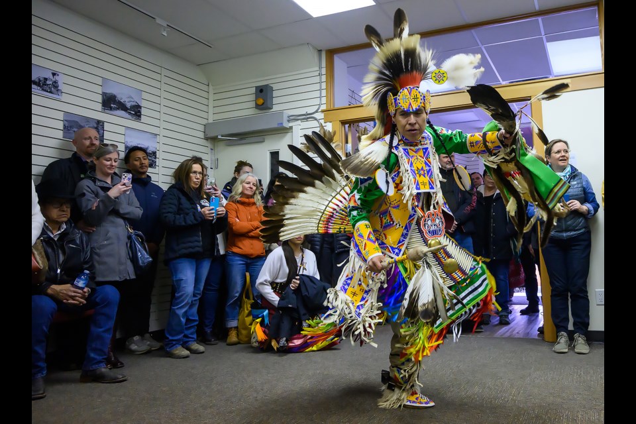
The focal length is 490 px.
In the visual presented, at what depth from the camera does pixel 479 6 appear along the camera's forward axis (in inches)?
168

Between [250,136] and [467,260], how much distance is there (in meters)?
3.70

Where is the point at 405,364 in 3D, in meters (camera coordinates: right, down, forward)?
(0.41, 0.72, 2.29)

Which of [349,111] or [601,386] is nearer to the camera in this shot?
[601,386]

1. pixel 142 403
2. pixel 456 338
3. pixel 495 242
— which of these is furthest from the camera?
pixel 495 242

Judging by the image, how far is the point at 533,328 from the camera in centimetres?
463

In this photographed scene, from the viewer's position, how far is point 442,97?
178 inches

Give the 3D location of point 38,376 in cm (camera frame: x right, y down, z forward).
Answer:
(-152, 90, 265)

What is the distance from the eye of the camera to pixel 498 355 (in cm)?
350

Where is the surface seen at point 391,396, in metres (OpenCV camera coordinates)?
(0.35, 0.89, 2.35)

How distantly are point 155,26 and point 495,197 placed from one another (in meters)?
3.62

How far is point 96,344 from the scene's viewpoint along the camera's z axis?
2.98 m

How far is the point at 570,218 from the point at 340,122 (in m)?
2.31

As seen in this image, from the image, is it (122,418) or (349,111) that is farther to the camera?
(349,111)

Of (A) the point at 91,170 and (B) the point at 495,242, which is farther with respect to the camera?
(B) the point at 495,242

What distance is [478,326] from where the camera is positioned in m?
4.60

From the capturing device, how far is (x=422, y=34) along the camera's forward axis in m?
4.79

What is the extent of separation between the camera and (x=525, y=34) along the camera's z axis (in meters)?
4.73

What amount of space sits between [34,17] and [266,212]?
280 centimetres

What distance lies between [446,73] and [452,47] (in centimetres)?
319

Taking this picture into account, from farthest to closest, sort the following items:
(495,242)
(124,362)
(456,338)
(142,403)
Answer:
(495,242) → (124,362) → (142,403) → (456,338)

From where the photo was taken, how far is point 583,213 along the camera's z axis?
3.71 m

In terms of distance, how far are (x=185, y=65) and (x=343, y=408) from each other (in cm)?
419
